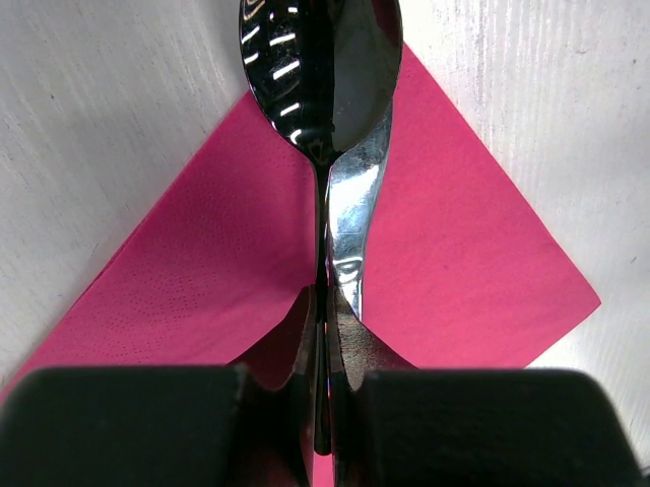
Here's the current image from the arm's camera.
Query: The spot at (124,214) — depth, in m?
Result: 0.122m or so.
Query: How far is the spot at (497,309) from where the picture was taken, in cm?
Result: 18.8cm.
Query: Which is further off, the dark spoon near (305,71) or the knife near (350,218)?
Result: The knife, it's more distant.
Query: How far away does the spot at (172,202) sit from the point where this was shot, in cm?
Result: Somewhere near 12.4cm.
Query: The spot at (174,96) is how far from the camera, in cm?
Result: Around 10.9cm.
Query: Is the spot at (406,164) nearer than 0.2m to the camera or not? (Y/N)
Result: Y.
